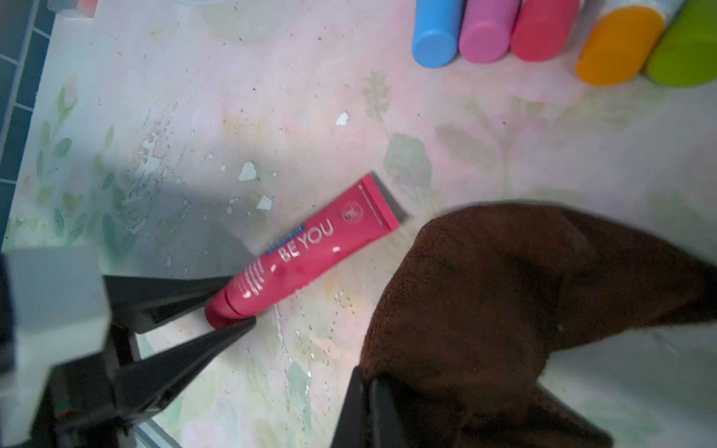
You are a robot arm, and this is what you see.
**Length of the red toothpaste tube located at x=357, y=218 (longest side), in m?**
It's about 0.154m long.

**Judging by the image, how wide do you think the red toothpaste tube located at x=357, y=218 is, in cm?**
roughly 3.5cm

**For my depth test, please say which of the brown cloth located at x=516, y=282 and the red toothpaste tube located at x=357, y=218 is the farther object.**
I'd go with the red toothpaste tube.

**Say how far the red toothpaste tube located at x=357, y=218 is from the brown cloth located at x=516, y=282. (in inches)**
I'd say 3.9in.

